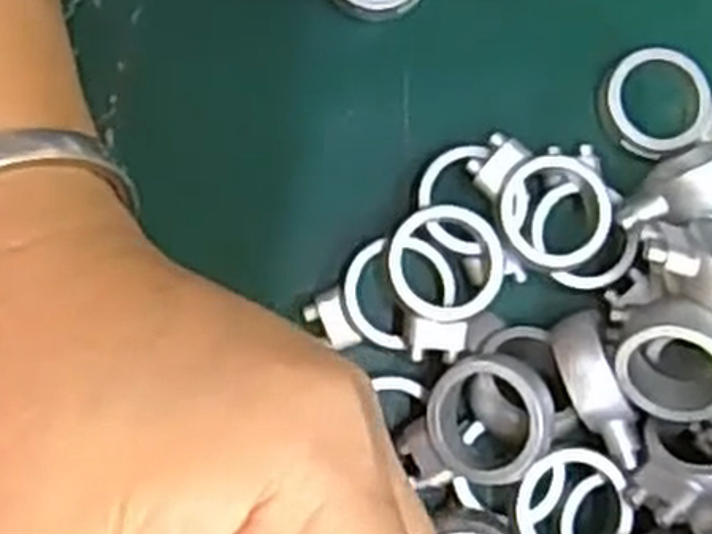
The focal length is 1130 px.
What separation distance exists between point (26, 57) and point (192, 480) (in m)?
0.086

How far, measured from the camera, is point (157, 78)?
0.267m

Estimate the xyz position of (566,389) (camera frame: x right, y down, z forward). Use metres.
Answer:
(0.046, 0.026, 0.246)

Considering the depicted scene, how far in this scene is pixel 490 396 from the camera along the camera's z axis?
249 millimetres

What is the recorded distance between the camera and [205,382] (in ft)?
0.559

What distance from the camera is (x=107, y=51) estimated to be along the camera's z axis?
26.8 centimetres

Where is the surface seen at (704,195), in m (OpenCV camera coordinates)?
(0.076, -0.016, 0.241)

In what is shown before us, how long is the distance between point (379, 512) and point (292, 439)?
0.056 ft

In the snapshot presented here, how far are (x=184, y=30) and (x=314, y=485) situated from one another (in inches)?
5.52

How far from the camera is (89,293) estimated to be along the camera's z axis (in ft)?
0.578

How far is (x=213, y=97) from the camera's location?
0.267 m

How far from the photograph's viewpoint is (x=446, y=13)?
273 mm

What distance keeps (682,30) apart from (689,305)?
0.258ft

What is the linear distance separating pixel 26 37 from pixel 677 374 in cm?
15.3

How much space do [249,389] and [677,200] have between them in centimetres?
11.6

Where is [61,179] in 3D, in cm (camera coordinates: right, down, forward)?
(-5.1, -1.5, 19.6)

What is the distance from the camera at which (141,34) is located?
0.269 meters

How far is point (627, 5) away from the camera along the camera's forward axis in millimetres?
273
